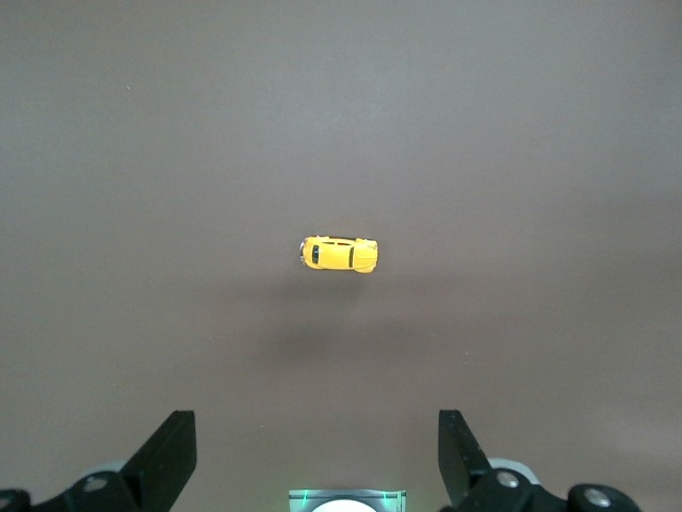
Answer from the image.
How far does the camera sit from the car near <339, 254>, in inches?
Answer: ~22.4 inches
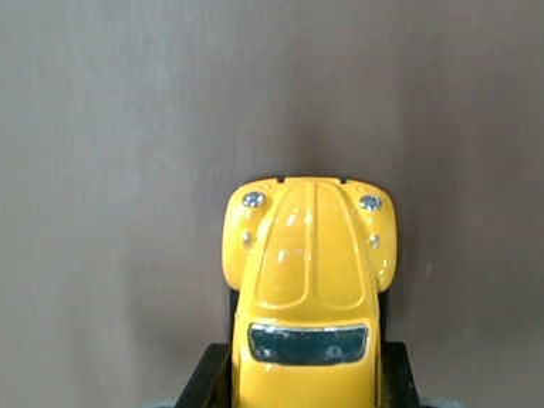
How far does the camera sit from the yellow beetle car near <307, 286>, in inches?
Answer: ~5.4 inches
